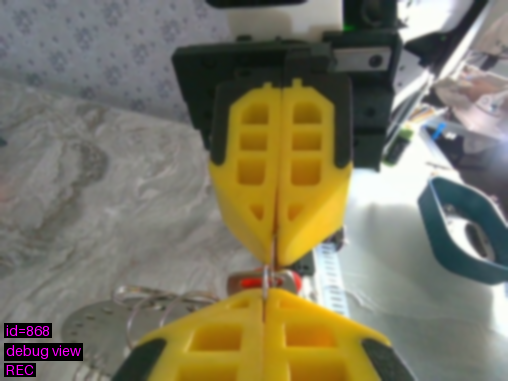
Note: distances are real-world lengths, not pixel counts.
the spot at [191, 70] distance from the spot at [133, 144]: 51 centimetres
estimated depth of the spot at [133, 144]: 60 centimetres
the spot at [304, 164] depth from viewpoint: 11 centimetres
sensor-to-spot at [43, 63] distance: 68 centimetres
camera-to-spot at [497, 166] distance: 174 centimetres
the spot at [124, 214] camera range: 48 centimetres
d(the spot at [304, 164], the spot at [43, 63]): 81 centimetres
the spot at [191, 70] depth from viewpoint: 14 centimetres
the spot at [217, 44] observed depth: 14 centimetres
